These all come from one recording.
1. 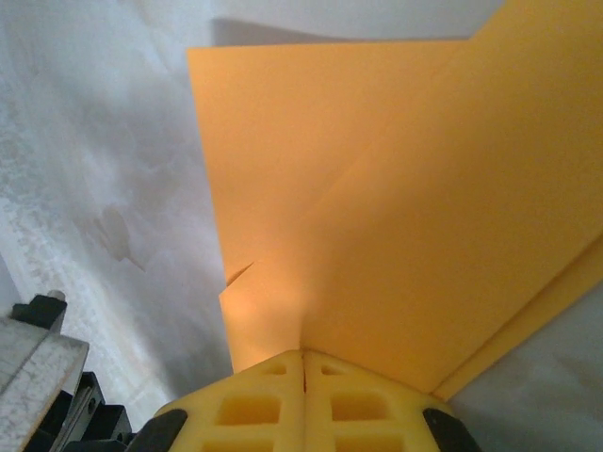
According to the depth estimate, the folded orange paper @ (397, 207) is 0.06 metres from the camera.
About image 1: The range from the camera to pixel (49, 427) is 0.13 metres.
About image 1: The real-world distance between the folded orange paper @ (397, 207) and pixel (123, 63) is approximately 0.09 metres.
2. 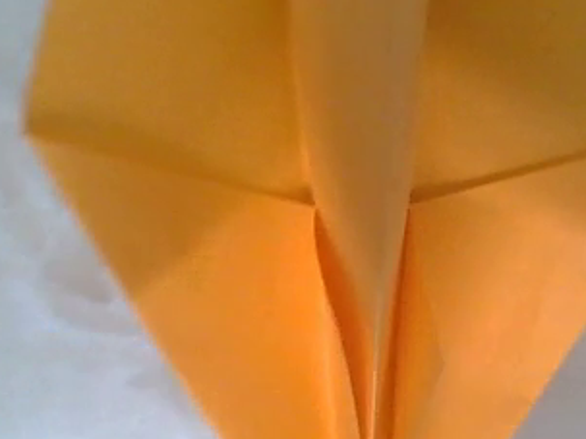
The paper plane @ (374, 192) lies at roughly 0.13 metres from the camera.
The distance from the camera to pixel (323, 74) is 0.13 metres.
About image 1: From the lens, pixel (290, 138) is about 0.07 metres away.
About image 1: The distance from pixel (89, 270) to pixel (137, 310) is 0.06 metres.
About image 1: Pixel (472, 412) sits 0.06 metres from the camera.
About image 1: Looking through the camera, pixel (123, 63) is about 0.10 metres away.
